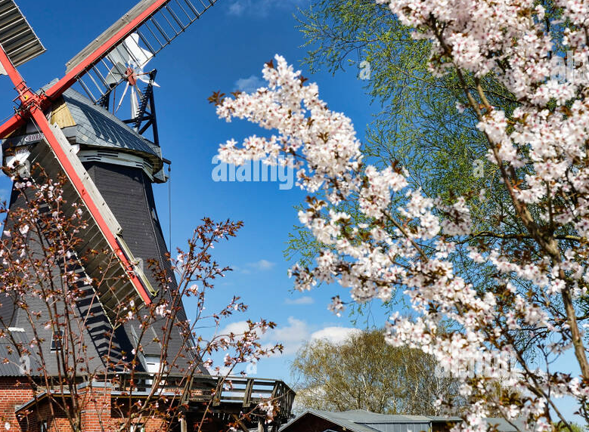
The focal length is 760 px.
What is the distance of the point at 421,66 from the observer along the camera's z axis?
1310 cm

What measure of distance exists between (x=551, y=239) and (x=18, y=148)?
823 inches

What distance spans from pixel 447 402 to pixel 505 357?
1.19m

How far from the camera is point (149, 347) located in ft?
71.2

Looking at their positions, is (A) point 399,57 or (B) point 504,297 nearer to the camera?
(B) point 504,297

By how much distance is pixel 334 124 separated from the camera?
5.72m

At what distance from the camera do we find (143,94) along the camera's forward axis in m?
26.8

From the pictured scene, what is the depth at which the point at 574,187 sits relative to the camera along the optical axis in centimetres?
583

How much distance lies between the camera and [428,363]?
4904 cm

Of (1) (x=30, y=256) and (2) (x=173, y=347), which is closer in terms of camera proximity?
(1) (x=30, y=256)

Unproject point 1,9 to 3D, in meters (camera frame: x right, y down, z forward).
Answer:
(-9.61, -6.79, 24.40)

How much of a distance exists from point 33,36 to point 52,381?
1146 cm

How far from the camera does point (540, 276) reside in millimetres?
5754

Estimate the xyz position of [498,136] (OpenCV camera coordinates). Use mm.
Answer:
(1471, -578, 5582)

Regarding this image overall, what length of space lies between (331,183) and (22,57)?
20913mm

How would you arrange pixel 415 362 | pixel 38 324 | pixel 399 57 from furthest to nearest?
pixel 415 362 → pixel 38 324 → pixel 399 57

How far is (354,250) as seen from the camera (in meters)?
5.66

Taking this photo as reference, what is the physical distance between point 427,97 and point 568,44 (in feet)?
26.9

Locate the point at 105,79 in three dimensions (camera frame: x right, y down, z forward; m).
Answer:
(-6.45, -4.65, 25.57)

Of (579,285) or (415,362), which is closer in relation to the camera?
(579,285)

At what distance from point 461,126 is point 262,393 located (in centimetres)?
1130

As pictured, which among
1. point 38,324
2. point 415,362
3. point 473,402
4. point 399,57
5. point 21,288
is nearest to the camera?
point 473,402

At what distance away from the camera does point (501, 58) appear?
6.30 meters
